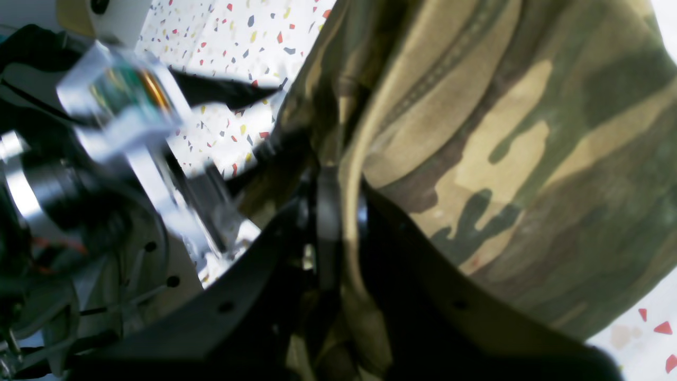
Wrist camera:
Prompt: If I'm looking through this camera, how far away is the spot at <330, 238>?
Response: Approximately 9.4 centimetres.

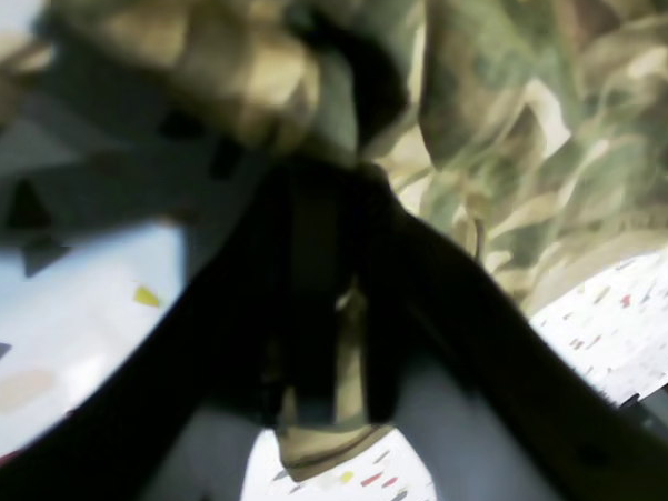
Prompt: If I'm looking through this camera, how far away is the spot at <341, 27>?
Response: Approximately 9.4 centimetres.

